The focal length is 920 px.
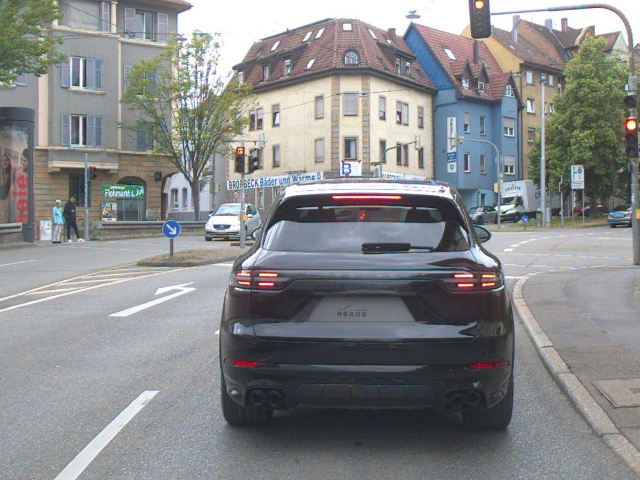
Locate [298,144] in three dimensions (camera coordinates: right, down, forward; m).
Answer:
(-1.68, -7.23, 72.50)

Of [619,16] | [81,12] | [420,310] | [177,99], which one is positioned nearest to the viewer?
[420,310]

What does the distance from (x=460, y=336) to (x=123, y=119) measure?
52.8 metres

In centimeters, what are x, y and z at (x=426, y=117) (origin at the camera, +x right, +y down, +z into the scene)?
(912, -992, 7751)

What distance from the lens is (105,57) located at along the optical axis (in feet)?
179

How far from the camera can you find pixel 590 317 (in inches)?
424

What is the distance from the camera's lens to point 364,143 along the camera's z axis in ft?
226

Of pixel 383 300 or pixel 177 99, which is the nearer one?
pixel 383 300

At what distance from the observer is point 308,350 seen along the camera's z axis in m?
5.53

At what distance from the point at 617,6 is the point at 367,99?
49.3 metres

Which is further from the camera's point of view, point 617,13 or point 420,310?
point 617,13

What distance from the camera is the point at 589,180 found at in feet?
211

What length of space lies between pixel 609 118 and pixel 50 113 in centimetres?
3769

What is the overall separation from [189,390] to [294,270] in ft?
7.58

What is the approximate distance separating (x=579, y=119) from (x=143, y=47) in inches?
1179

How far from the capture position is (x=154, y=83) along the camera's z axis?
176 ft

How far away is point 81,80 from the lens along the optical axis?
53.9 meters

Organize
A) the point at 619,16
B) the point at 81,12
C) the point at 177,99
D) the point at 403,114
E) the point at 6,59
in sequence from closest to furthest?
the point at 619,16, the point at 6,59, the point at 177,99, the point at 81,12, the point at 403,114

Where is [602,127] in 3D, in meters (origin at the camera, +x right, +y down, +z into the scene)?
(19.66, -7.41, 62.83)

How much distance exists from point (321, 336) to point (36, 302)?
8997mm

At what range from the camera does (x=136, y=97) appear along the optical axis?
52.1 metres

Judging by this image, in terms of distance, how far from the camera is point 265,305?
563cm
